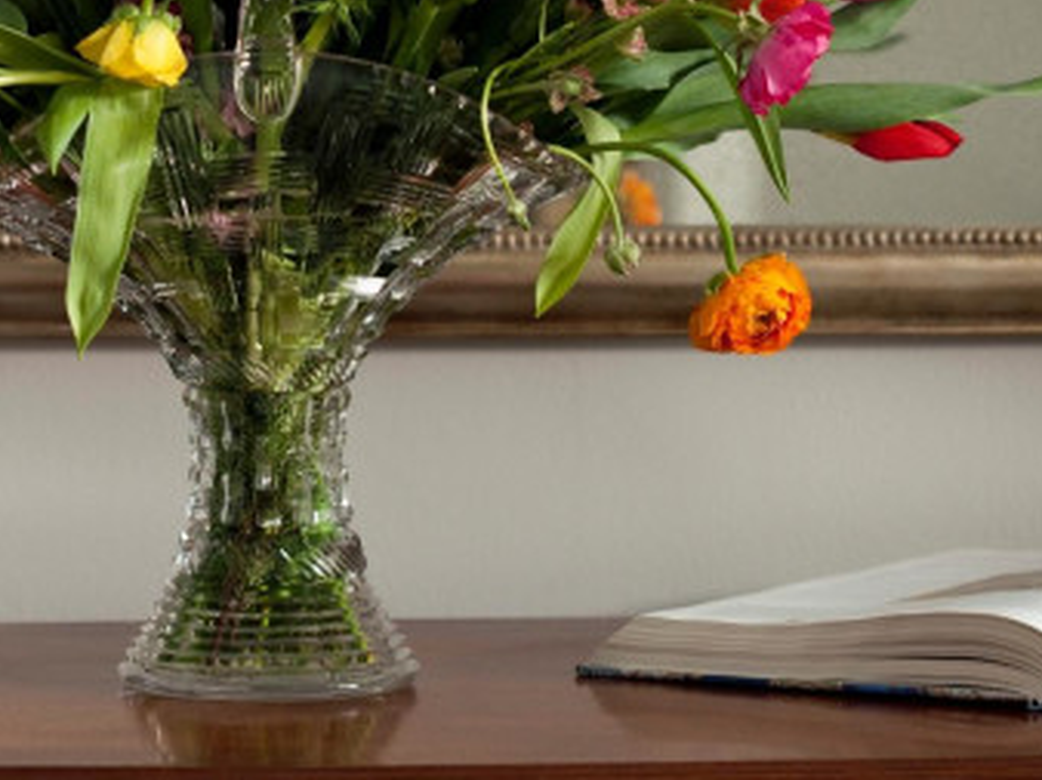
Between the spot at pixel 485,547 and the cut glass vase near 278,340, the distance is 35 cm.
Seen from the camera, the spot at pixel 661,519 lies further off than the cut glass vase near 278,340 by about 31 cm.
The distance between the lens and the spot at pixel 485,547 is 209 cm.
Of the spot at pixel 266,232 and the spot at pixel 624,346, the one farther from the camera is the spot at pixel 624,346.
